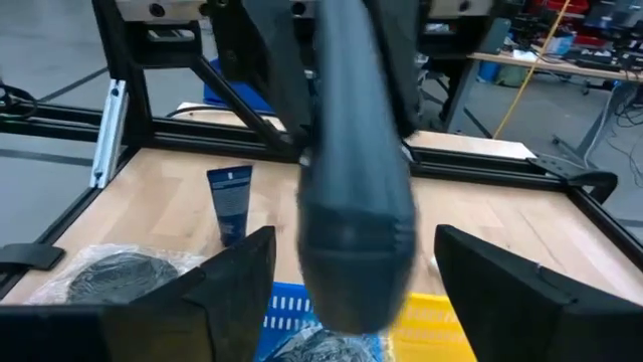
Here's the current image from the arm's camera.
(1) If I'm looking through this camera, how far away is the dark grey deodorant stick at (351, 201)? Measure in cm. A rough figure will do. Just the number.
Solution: 10
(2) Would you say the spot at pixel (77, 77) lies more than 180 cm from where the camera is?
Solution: yes
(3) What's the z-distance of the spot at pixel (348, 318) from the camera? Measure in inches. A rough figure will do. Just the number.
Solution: 4
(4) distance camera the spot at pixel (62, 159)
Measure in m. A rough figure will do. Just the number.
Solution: 1.80
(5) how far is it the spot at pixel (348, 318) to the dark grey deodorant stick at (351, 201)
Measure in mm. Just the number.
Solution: 38
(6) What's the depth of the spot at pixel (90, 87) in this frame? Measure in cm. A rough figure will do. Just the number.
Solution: 244
